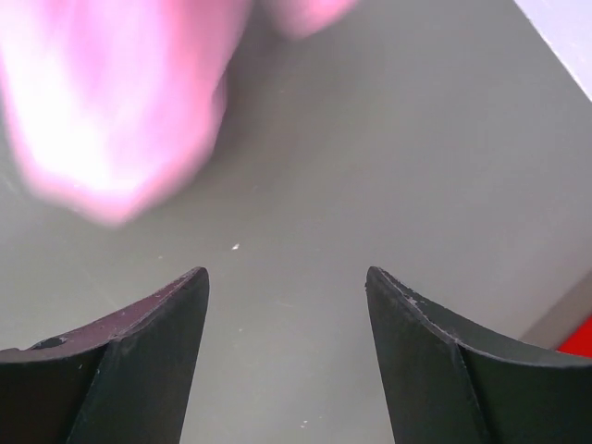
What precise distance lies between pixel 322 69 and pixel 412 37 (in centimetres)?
10.4

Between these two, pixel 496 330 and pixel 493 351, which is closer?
pixel 493 351

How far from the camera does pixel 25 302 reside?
31.7 cm

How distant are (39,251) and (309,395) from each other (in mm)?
281

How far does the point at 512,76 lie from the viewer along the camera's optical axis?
0.39 m

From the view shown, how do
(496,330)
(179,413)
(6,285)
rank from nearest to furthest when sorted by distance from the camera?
(179,413), (6,285), (496,330)

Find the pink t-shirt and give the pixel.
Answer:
(112, 103)

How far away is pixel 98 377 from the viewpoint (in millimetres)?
64

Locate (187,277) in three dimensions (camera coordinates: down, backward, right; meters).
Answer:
(0.018, -0.129, -0.039)

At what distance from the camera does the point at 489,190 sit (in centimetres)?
37.9

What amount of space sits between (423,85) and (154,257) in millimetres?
318

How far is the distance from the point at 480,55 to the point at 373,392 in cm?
36.7

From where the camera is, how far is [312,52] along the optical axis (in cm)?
35.9

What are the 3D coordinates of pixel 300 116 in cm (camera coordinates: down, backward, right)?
(-10.7, -35.5, 0.4)

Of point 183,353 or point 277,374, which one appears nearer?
point 183,353

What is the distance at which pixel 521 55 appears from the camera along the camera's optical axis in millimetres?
389

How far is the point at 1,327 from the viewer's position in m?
0.31

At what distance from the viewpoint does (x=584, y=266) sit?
39.1 cm
